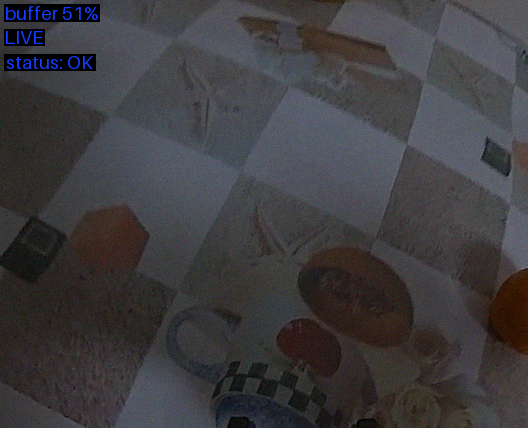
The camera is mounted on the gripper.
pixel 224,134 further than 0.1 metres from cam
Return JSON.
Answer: {"estimate": true}
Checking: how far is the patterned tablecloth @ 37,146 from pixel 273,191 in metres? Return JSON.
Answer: {"estimate_m": 0.109}
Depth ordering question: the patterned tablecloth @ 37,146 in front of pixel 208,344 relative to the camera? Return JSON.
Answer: {"estimate": false}
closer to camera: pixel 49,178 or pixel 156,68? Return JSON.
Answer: {"estimate": "pixel 49,178"}
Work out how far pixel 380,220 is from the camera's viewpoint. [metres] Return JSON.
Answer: {"estimate_m": 0.218}
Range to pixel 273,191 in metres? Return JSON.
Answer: {"estimate_m": 0.213}
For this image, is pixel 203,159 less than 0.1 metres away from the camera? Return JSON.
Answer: {"estimate": false}
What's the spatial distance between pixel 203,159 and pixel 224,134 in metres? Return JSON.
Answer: {"estimate_m": 0.018}
